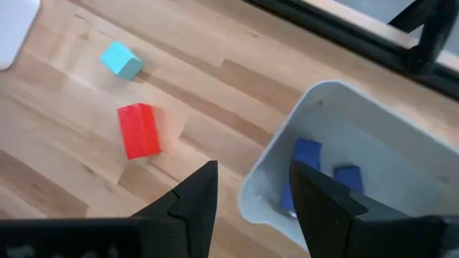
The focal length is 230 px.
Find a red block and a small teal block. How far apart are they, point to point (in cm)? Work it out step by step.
Red block: at (139, 132), depth: about 26.2 cm
Small teal block: at (122, 61), depth: about 26.6 cm
Gap across the image: about 8.5 cm
Depth gap = 26.6 - 26.2 = 0.4 cm
Distance = sqrt(gap across the image^2 + depth gap^2) = sqrt(8.5^2 + 0.4^2) = 8.5 cm
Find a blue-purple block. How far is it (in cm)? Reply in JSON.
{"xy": [346, 174], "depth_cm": 25.0}
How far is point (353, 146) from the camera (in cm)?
26.3
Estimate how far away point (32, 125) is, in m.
0.31
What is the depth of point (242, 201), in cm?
20.3
